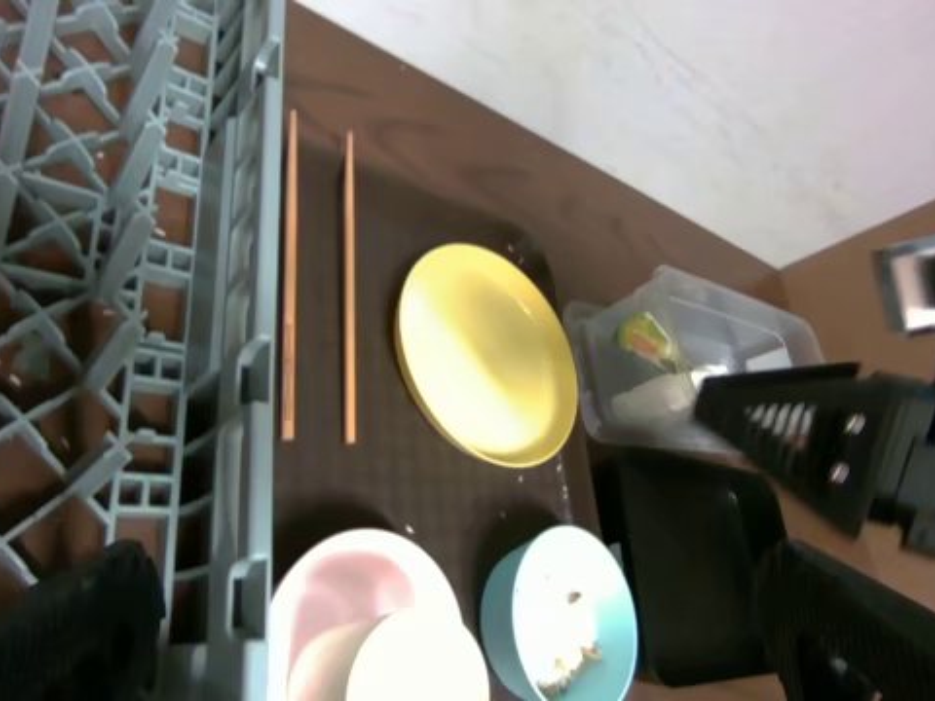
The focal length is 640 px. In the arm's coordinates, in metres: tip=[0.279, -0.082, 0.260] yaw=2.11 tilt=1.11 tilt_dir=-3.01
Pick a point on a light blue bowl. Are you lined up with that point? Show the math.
Light blue bowl: pixel (565, 553)
Going straight down, the gripper lands at: (68, 654)
Error right in the picture ≈ 0.299 m
Error up in the picture ≈ 0.079 m
Picture right, in the arm's axes = (cos(yaw), sin(yaw)) = (cos(2.11), sin(2.11)) = (-0.513, 0.858)
Picture up, in the arm's axes = (-sin(yaw), cos(yaw)) = (-0.858, -0.513)
Move = error right × picture right + error up × picture up = 0.299 × (-0.513, 0.858) + 0.079 × (-0.858, -0.513) = (-0.221, 0.216) m
New position = tip + move = (0.279, -0.082) + (-0.221, 0.216) = (0.058, 0.134) m
Length of the move = √((-0.221)² + 0.216²) = 0.309 m
Lined up (within 0.02 m)? 0.309 ≥ 0.02, so no
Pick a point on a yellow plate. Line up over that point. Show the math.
Yellow plate: pixel (487, 367)
Going straight down, the gripper lands at: (68, 654)
Error right in the picture ≈ 0.244 m
Error up in the picture ≈ 0.220 m
Picture right, in the arm's axes = (cos(yaw), sin(yaw)) = (cos(2.11), sin(2.11)) = (-0.513, 0.858)
Picture up, in the arm's axes = (-sin(yaw), cos(yaw)) = (-0.858, -0.513)
Move = error right × picture right + error up × picture up = 0.244 × (-0.513, 0.858) + 0.220 × (-0.858, -0.513) = (-0.314, 0.096) m
New position = tip + move = (0.279, -0.082) + (-0.314, 0.096) = (-0.035, 0.014) m
Length of the move = √((-0.314)² + 0.096²) = 0.328 m
Already lined up (within 0.02 m)? 0.328 ≥ 0.02, so no
